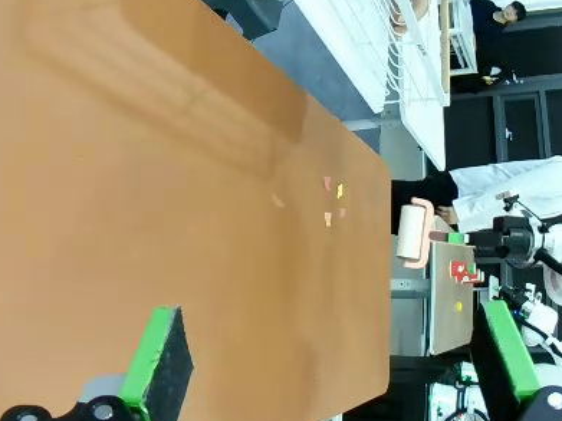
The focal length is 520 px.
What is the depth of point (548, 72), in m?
3.612
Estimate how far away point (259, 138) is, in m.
0.742
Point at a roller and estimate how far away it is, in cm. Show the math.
Location: (416, 223)
Endpoints: (409, 268), (419, 198)
Size in the image = sqrt((419 - 409)**2 + (268 - 198)**2) = 71 px
Real size ~ 13.4 cm
Distance from the camera = focal length * real size / size in the image = 520 * 13.4 / 71 = 98.1 cm
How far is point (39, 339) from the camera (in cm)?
37.1
